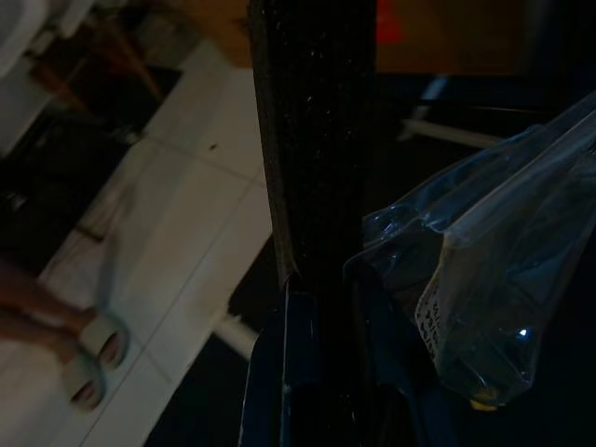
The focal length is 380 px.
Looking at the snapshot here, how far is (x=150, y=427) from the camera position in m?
0.917

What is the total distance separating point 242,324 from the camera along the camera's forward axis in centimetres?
85.7

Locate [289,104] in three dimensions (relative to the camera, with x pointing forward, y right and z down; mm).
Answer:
(79, -2, -24)

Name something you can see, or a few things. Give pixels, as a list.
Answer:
- clear bag (484, 280)

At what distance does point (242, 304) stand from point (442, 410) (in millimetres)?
838

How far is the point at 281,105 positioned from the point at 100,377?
120.1 cm

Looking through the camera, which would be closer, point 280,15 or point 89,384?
point 280,15

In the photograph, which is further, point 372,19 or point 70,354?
point 70,354

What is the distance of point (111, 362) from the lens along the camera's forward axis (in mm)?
1045

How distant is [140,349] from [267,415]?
109.6 cm

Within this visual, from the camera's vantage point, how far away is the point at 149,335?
1.024m

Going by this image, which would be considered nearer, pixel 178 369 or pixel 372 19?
pixel 372 19

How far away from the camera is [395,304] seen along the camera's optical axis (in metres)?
0.085

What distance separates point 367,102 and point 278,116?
19 mm

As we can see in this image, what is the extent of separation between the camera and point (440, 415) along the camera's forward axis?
6.2 centimetres

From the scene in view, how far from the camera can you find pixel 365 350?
0.237ft

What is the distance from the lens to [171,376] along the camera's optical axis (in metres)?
0.951

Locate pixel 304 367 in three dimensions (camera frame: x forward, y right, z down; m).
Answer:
(0.069, 0.001, 0.027)
